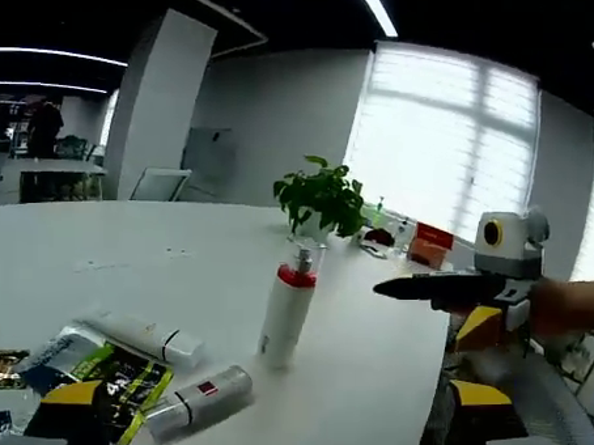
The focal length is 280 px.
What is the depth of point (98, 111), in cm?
476.9
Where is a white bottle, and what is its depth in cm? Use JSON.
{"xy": [292, 289], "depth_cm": 30.3}
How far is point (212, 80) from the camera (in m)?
3.363
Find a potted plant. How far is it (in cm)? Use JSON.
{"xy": [321, 203], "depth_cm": 98.8}
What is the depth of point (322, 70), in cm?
248.2
